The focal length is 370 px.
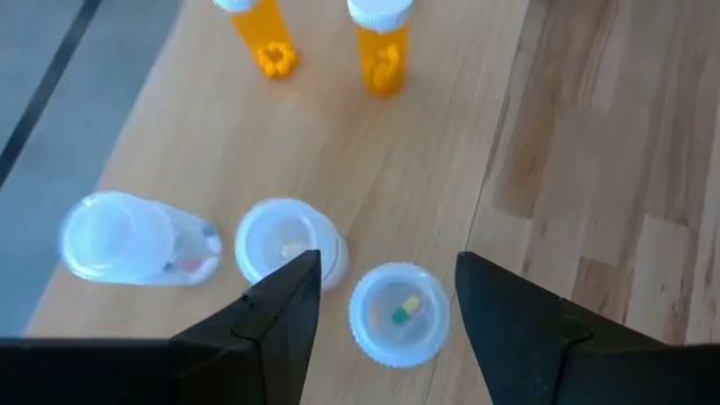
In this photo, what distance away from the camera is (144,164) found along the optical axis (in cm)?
19.9

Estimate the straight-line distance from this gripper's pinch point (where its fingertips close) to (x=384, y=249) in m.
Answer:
0.07

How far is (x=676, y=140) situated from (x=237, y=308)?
15.94 inches

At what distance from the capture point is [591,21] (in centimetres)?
35.7

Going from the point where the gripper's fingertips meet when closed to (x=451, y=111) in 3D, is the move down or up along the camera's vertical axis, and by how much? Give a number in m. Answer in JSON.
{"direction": "up", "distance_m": 0.068}

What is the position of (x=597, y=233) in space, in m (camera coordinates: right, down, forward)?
(0.202, 0.024, 0.310)

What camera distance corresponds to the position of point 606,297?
29.8 cm

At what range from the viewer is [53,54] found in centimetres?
121.9

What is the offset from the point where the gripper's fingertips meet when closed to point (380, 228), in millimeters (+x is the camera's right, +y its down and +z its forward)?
(-1, -8, 70)

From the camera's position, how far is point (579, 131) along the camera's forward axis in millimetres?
333

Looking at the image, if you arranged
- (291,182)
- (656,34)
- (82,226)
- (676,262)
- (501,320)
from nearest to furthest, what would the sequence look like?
(501,320)
(82,226)
(291,182)
(676,262)
(656,34)

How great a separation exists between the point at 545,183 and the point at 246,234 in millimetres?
287

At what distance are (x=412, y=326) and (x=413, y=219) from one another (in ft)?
0.16

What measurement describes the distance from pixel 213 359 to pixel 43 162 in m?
1.47

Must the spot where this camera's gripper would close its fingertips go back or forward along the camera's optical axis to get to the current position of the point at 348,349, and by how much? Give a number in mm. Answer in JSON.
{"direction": "forward", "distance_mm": 58}

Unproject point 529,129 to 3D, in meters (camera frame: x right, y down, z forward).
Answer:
(0.155, -0.070, 0.337)

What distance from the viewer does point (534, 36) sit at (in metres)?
0.36

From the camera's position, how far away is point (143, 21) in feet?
3.97

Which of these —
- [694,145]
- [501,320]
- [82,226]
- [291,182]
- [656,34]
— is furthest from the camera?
[656,34]

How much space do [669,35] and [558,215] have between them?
0.21m

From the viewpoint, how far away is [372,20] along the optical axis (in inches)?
5.54

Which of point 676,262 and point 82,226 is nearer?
point 82,226

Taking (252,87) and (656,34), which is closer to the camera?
(252,87)

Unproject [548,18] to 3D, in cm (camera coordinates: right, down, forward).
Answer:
(18.6, -18.8, 36.2)

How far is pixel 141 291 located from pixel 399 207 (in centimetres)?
13.7

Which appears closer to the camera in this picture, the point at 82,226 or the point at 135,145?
the point at 82,226

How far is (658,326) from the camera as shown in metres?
0.29
